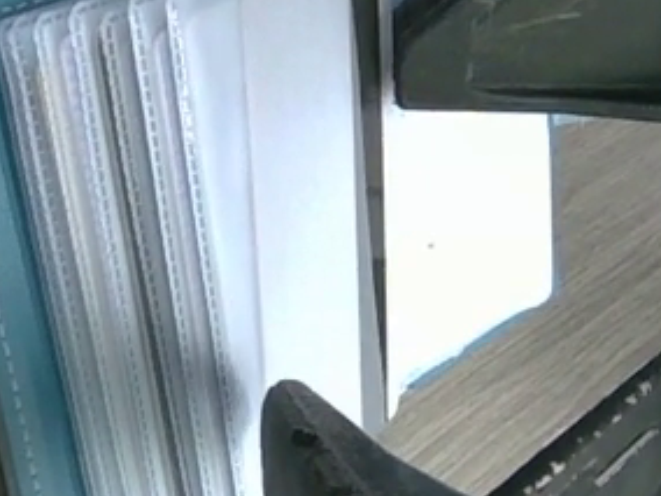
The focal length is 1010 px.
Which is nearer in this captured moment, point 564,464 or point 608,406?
point 564,464

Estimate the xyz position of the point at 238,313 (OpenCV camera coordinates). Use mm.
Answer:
(-15, 10, 156)

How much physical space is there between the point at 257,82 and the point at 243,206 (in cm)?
1.9

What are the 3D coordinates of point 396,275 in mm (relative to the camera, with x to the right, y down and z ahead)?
(12, 6, 205)

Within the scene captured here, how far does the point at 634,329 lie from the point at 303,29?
19.7cm

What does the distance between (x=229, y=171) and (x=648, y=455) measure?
0.801 feet

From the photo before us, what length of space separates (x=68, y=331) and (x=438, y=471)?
13.5 cm

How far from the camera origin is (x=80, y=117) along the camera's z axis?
13.3 centimetres

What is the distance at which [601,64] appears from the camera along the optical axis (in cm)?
18.4

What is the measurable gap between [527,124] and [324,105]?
7.7 cm

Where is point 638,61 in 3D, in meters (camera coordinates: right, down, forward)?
(0.050, -0.031, 0.184)

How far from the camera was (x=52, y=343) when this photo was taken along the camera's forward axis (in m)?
0.146

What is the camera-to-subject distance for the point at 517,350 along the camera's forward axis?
274 millimetres

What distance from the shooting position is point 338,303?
0.181 m

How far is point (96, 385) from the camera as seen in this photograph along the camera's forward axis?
0.483 feet

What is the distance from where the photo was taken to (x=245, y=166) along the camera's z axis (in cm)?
15.4

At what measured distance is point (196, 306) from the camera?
0.486 ft

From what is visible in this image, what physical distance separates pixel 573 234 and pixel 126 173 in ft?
0.575

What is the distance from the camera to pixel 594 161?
289mm
